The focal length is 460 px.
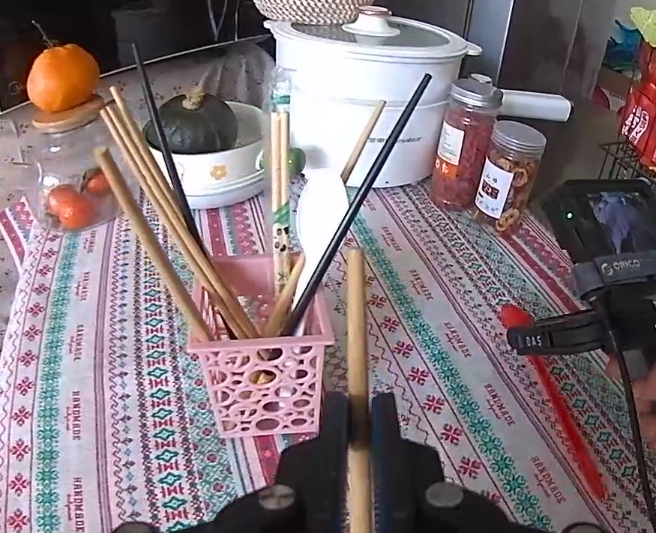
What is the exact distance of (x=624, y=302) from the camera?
0.20 metres

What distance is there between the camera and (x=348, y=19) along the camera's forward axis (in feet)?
1.66

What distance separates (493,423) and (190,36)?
631 mm

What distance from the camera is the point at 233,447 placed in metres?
0.29

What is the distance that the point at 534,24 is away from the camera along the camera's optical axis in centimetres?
65.7

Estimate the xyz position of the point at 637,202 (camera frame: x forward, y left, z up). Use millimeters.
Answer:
(246, -197, 44)

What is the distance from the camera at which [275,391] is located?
27.1cm

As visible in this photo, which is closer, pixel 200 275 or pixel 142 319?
pixel 200 275

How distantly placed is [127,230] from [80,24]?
0.28 meters

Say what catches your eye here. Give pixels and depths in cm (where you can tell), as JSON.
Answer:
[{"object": "red spoon", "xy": [558, 412], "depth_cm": 31.4}, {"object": "pink holder basket", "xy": [262, 378], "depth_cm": 26.1}, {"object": "wooden chopstick", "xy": [356, 345]}]

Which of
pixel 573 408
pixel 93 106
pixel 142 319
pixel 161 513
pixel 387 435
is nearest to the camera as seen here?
pixel 387 435

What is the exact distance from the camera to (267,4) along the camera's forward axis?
487 mm

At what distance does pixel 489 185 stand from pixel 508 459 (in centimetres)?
29.1

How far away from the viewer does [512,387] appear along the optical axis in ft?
1.10

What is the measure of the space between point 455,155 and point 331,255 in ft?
0.96

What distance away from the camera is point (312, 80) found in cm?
46.1

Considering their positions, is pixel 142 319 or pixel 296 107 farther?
pixel 296 107

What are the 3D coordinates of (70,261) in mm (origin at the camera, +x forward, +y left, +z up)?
(420, 264, 8)
